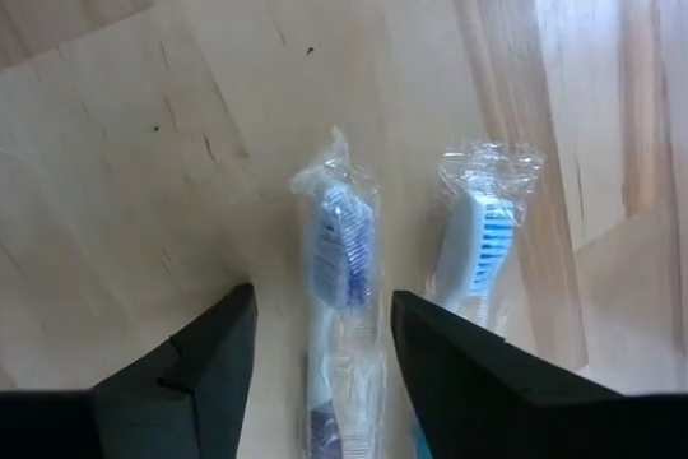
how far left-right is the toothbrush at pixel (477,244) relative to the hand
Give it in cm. Compared with the fingertips, the toothbrush at pixel (477,244) sits off to the side by 3.8 centimeters to the right.
